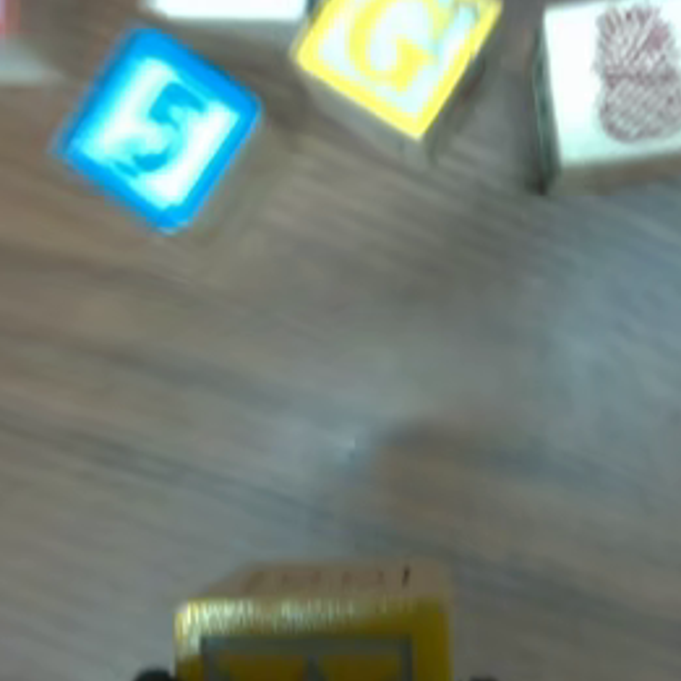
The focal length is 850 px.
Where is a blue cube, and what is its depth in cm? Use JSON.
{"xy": [155, 136], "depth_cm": 16.0}
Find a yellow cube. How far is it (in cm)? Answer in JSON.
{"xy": [392, 40], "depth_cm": 15.3}
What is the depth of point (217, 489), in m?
0.195
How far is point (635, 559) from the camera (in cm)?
18.2
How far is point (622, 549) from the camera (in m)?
0.183
